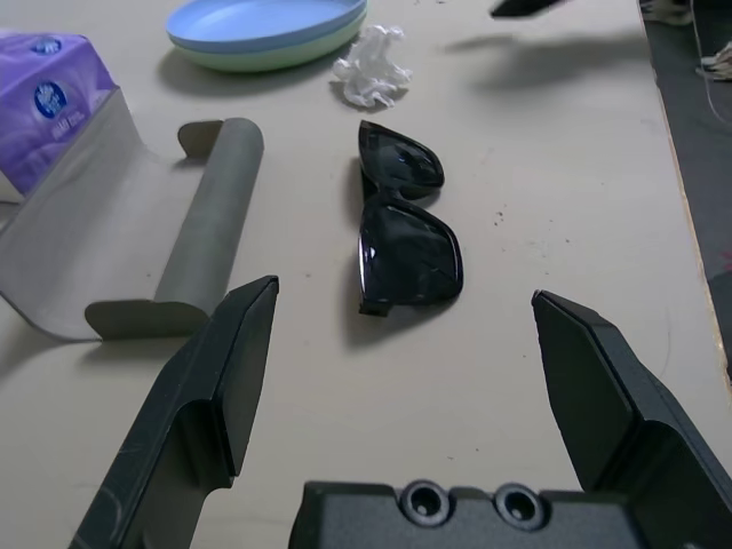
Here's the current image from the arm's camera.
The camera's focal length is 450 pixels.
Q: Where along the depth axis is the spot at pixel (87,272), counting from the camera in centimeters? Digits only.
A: 25.5
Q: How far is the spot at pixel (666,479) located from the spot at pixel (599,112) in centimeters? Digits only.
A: 31.6
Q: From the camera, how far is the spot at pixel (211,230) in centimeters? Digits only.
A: 23.7
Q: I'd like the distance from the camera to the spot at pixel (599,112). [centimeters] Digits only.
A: 32.4
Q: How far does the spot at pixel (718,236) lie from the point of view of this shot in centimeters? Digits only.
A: 118.9
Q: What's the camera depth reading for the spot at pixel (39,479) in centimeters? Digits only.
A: 17.9
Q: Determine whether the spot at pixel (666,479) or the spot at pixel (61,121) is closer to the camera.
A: spot at pixel (666,479)
